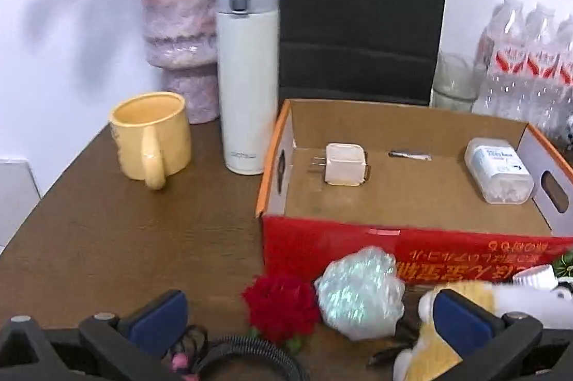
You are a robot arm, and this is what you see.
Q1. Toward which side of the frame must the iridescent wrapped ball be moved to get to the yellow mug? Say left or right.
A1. Left.

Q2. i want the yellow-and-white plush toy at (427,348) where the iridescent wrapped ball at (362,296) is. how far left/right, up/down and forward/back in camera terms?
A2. 1.5 inches to the left; 1.0 inches up; 1.6 inches forward.

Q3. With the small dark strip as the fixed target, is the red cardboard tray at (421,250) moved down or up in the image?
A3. Up.

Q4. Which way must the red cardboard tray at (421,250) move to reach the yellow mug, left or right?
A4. Left.

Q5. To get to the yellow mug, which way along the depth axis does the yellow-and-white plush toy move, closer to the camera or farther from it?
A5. Farther.

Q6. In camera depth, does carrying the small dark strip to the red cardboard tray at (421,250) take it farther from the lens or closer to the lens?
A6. Closer.

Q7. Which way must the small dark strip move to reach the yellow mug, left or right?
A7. Left.

